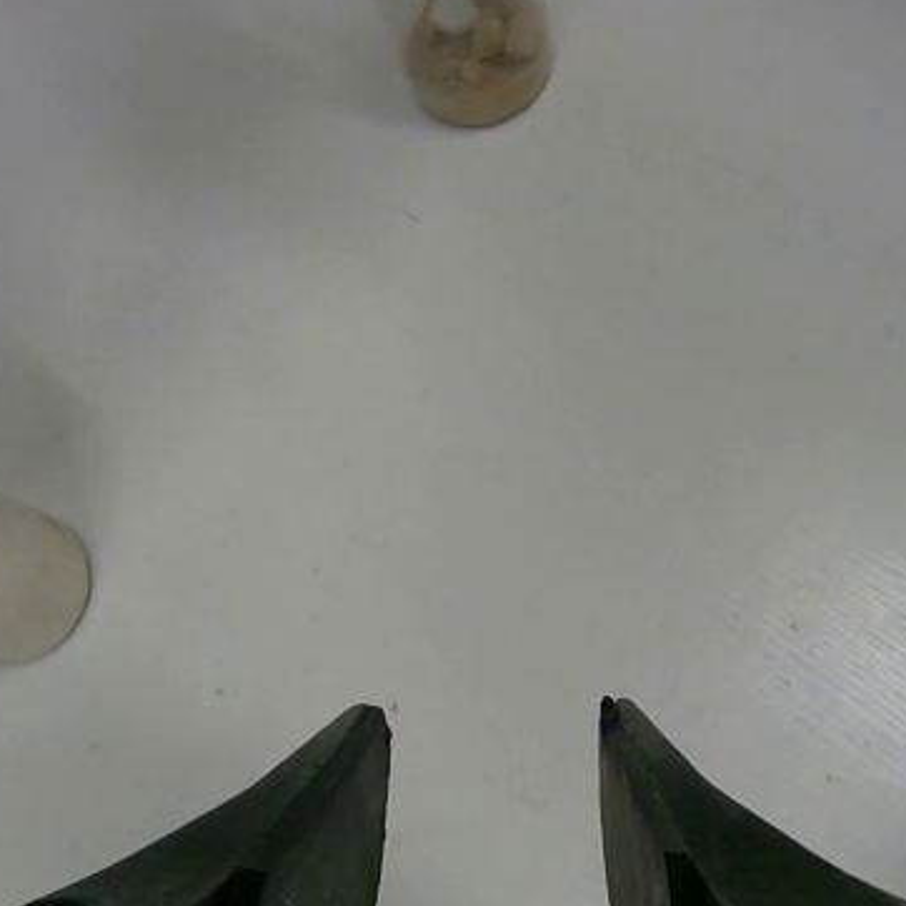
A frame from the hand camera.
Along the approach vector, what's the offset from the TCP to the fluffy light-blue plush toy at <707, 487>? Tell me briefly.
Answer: I don't see any fluffy light-blue plush toy in this image.
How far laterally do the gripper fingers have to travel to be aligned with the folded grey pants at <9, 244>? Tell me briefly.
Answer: I'd need a view that shows the folded grey pants, and this one doesn't.
